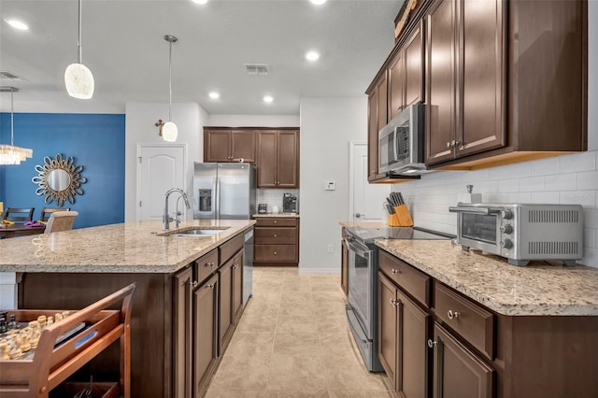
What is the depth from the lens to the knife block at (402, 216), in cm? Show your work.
Edges: (388, 217), (411, 217)
Real span across the view ≈ 23.8 cm
Span in the image = 411 − 388 = 23 px
Focal length ≈ 300 px
Depth = focal length × real span / span in the image = 300 × 23.8 / 23 = 310.4 cm
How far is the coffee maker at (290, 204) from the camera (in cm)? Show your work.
Edges: (289, 193), (289, 213)
Real span across the view ≈ 38.0 cm
Span in the image = 213 − 193 = 20 px
Depth = focal length × real span / span in the image = 300 × 38.0 / 20 = 570.0 cm
